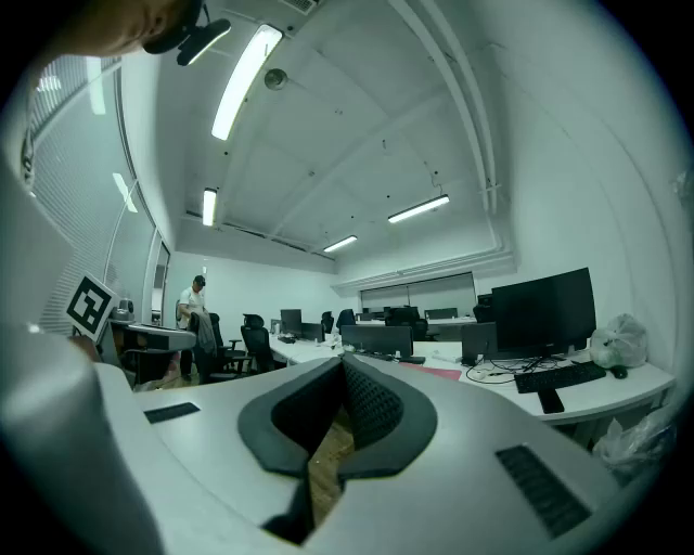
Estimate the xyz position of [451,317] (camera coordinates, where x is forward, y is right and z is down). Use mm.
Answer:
(3345, 2434, 1005)

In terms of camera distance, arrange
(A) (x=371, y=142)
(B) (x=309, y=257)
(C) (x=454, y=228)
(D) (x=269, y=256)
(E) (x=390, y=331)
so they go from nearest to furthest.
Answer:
(E) (x=390, y=331) → (A) (x=371, y=142) → (C) (x=454, y=228) → (D) (x=269, y=256) → (B) (x=309, y=257)

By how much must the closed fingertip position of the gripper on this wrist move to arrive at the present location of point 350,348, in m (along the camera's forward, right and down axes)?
(1.370, 0.052, 0.659)

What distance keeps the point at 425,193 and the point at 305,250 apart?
162.56 inches

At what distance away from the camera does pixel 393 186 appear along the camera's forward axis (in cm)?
297.0

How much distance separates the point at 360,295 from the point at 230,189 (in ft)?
15.905

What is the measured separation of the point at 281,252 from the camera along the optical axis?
16.334 feet

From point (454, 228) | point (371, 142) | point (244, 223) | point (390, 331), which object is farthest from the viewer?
point (244, 223)

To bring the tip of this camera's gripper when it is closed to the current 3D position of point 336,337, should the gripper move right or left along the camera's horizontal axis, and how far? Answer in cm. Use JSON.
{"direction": "left", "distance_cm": 12.2}

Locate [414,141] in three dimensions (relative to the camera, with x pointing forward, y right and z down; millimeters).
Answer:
(1939, 1017, -1958)

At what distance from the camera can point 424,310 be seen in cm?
390.0

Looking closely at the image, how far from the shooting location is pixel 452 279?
3.669m

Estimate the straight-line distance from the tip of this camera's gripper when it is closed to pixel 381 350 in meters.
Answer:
1.430

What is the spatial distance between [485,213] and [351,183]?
2824 mm

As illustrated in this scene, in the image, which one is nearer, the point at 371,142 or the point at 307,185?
the point at 371,142

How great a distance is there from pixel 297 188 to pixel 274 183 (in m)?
0.452

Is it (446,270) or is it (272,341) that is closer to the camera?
(272,341)

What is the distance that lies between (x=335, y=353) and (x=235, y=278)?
371.8 cm

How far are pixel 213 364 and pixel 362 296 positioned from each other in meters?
4.843

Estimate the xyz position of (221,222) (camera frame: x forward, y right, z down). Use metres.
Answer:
(3.572, -3.227, -1.321)

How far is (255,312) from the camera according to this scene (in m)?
4.003

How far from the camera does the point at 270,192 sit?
3.019 meters

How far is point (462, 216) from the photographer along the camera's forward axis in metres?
3.342

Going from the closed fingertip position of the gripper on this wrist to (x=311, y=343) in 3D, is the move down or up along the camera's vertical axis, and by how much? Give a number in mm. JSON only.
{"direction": "down", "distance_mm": 857}

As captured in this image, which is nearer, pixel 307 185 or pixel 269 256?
pixel 307 185

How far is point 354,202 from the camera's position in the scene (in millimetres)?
3448

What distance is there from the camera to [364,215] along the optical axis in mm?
3952
